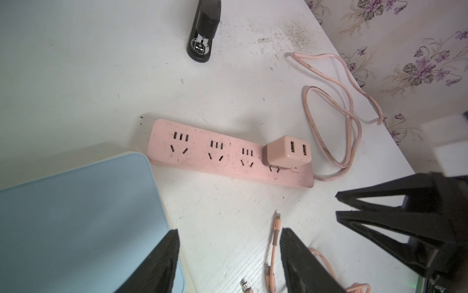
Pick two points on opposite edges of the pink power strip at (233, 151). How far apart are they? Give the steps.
Actual size ≈ 4.6 cm
Edges: (228, 175), (237, 138)
Size in pixels = sqrt((237 - 228)^2 + (175 - 138)^2) = 38 px
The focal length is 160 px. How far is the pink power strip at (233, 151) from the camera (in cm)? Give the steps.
Distance from the camera = focal length * actual size / size in pixels = 160 * 4.6 / 38 = 19.4 cm
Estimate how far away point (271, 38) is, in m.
0.362
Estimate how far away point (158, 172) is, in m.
0.188
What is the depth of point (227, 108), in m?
0.254
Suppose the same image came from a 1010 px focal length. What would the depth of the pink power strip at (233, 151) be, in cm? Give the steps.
Distance from the camera = focal length * actual size / size in pixels = 1010 * 4.6 / 38 = 122.3 cm
